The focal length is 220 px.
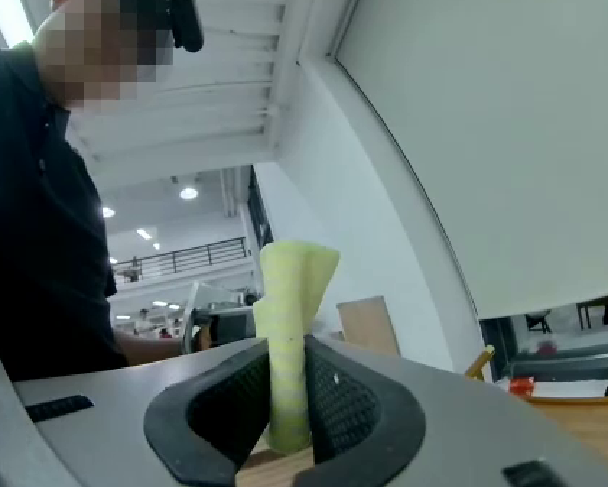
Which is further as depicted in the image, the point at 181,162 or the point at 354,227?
the point at 181,162

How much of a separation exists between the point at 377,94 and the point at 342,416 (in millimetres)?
1383

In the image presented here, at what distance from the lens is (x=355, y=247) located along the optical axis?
127.3cm

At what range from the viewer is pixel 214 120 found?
1.841 metres

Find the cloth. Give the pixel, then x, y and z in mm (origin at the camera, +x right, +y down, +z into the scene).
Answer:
(288, 328), at (-7, 40, 100)

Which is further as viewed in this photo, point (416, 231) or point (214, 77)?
point (214, 77)

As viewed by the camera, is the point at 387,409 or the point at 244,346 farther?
the point at 244,346

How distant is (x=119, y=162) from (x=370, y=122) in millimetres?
2352

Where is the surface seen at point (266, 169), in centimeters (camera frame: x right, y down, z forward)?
(-49.8, -99.1, 280.9)

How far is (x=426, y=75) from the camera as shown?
0.750 m

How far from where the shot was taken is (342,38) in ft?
3.656

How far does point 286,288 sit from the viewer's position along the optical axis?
105mm

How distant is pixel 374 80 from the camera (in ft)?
3.386

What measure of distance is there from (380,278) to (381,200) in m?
0.406

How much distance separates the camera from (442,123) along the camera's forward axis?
0.776 meters

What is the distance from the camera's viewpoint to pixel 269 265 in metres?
0.109

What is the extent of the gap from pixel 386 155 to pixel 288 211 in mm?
1457

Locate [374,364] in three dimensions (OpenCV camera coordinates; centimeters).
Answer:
(2.8, 4.7, 7.7)
